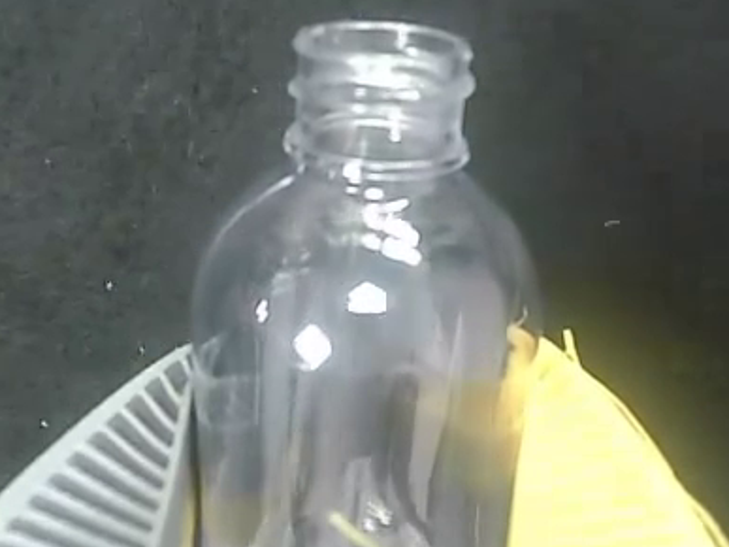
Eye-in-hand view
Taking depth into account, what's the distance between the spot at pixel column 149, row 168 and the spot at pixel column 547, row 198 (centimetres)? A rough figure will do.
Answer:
Approximately 8 cm
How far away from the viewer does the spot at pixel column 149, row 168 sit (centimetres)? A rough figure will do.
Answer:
Approximately 18 cm
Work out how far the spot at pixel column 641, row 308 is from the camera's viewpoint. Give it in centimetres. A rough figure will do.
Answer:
Approximately 18 cm
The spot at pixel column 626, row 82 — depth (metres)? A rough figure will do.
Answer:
Approximately 0.17 m
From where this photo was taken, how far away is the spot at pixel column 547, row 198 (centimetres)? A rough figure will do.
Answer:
Approximately 18 cm
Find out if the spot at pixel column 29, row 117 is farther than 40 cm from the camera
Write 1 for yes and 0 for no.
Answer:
0
